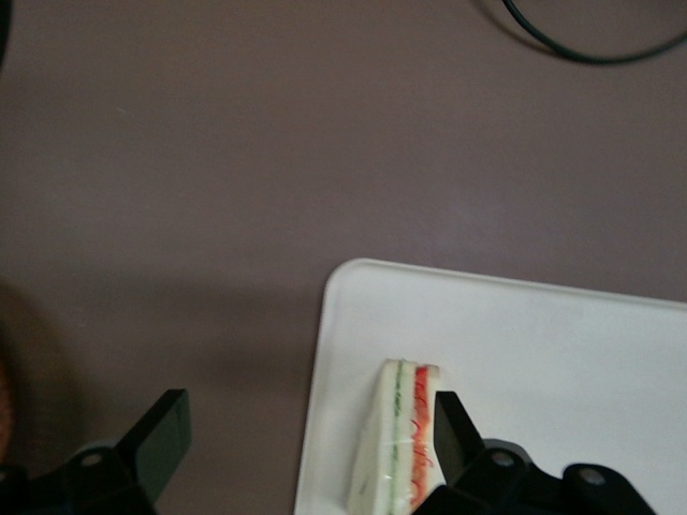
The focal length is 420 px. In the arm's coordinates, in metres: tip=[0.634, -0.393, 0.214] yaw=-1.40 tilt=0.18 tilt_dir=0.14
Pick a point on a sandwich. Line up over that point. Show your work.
Sandwich: pixel (402, 457)
Going straight down, the gripper lands at: (330, 325)
Offset right in the image ≈ 0.054 m
Offset up in the image ≈ -0.094 m
Image right, in the arm's axes = (cos(yaw), sin(yaw)) = (cos(-1.40), sin(-1.40)) = (0.170, -0.985)
Image up, in the arm's axes = (-sin(yaw), cos(yaw)) = (0.985, 0.170)
Move = offset right × image right + offset up × image up = 0.054 × (0.170, -0.985) + (-0.094) × (0.985, 0.170) = (-0.083, -0.069) m
New position = tip + move = (0.634, -0.393) + (-0.083, -0.069) = (0.551, -0.462) m
Length of the move = √((-0.083)² + (-0.069)²) = 0.108 m
Lined up already (within 0.02 m)? 0.108 ≥ 0.02, so no
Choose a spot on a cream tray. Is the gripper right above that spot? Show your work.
Cream tray: pixel (537, 343)
Going straight down, the gripper lands at: (330, 325)
Offset right in the image ≈ 0.187 m
Offset up in the image ≈ -0.021 m
Image right, in the arm's axes = (cos(yaw), sin(yaw)) = (cos(-1.40), sin(-1.40)) = (0.170, -0.985)
Image up, in the arm's axes = (-sin(yaw), cos(yaw)) = (0.985, 0.170)
Move = offset right × image right + offset up × image up = 0.187 × (0.170, -0.985) + (-0.021) × (0.985, 0.170) = (0.011, -0.188) m
New position = tip + move = (0.634, -0.393) + (0.011, -0.188) = (0.645, -0.581) m
Length of the move = √(0.011² + (-0.188)²) = 0.188 m
Lined up (within 0.02 m)? 0.188 ≥ 0.02, so no
